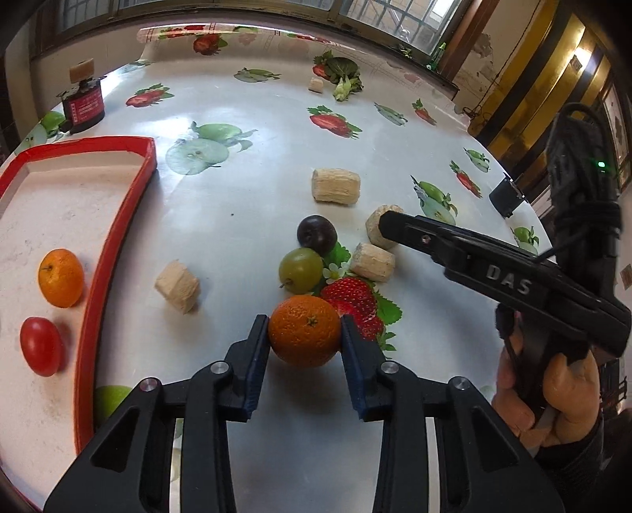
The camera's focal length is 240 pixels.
How far does the orange near [304, 329] sit from the dark plum near [316, 235]?

Estimated: 0.069 meters.

Check whether the black cup near [505, 197] lies at a greater depth than the dark plum near [316, 235].

yes

Tell me the distance between the green plum near [301, 269] and the black cup near [505, 197].

About 0.430 meters.

Range to the green plum near [301, 269]?

The camera is 0.139 meters from the green plum near [301, 269].

From this vantage point, how far off is the spot at [241, 175]?

I'd estimate 0.192 meters.

I want to know how far the orange near [304, 329] is from the camera.

That's 0.103 meters.

When you look at this picture and think about how far things are from the camera, which would you say is nearer, the spot at [382, 209] or the spot at [162, 316]?

The spot at [162, 316] is in front.

Which one is closer up, the red tray near [114, 244] or the spot at [254, 237]?

The nearer one is the red tray near [114, 244].

